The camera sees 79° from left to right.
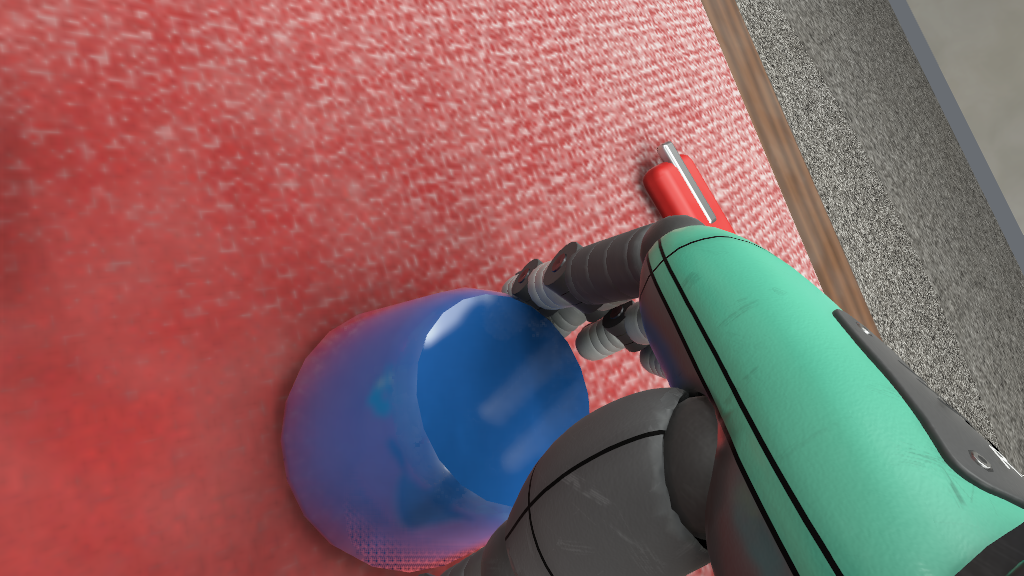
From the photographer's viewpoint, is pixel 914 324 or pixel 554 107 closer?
pixel 554 107

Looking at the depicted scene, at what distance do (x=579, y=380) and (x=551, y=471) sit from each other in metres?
0.101

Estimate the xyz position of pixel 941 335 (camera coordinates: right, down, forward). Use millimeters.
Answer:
(2093, 232, 3055)

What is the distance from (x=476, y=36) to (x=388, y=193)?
0.128 meters

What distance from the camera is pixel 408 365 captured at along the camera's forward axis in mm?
173

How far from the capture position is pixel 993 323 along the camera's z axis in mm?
3626

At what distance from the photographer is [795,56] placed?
3194 millimetres

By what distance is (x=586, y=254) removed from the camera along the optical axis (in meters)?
0.168

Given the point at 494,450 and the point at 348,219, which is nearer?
the point at 494,450

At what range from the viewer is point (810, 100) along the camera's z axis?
3.102 m

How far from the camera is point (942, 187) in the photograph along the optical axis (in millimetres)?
3981

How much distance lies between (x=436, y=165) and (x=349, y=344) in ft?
0.410

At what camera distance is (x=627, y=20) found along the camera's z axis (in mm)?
460

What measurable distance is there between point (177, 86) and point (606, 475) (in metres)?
0.221

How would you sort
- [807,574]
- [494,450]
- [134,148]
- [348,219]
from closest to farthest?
[807,574], [494,450], [134,148], [348,219]

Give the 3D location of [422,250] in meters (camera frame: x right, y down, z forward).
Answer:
(-0.039, -0.016, 0.275)

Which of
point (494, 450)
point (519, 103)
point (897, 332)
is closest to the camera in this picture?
point (494, 450)

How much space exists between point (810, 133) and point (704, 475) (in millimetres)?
3260

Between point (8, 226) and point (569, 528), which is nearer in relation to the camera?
point (569, 528)

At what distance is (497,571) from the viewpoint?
0.387ft

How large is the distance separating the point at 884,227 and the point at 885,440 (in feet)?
11.593

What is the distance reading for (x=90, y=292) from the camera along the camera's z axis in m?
0.193

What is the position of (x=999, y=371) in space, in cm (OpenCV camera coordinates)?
(263.7, 45.2, 339.0)
